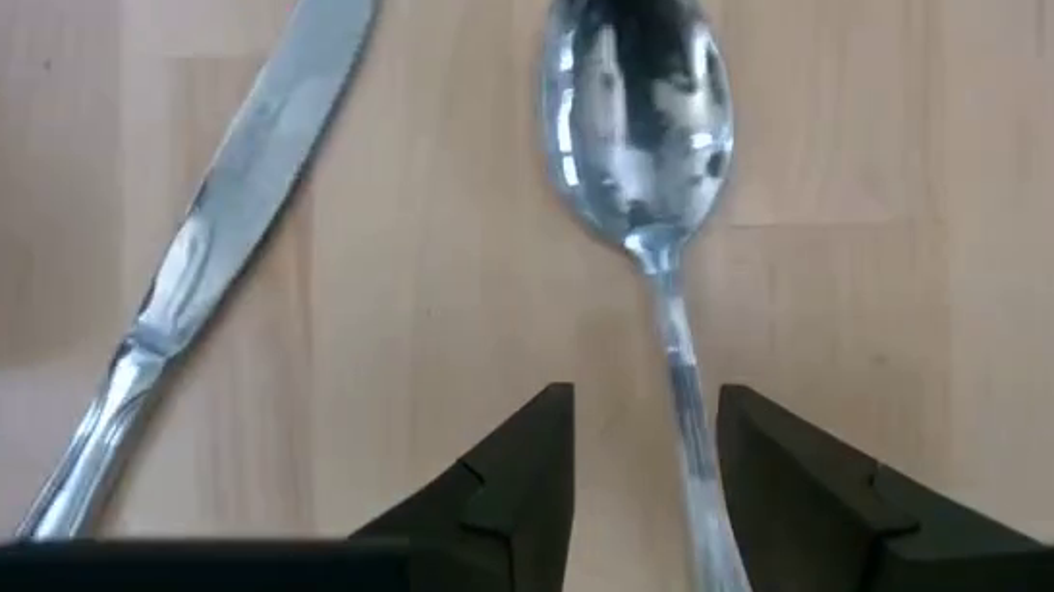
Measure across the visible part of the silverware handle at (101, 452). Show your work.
True span: about 1.3 cm
Edge pixels: (73, 437), (122, 464)
Apparent span = sqrt((122 - 73)^2 + (464 - 437)^2) = 56 px
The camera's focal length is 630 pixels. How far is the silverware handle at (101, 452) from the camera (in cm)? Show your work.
Distance = focal length * true span / apparent span = 630 * 1.3 / 56 = 14.6 cm
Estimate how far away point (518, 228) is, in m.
0.145
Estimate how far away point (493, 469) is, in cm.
7.2
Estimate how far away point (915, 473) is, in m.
0.137
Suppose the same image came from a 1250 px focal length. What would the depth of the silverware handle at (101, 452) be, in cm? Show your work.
Distance = focal length * true span / apparent span = 1250 * 1.3 / 56 = 29.0 cm
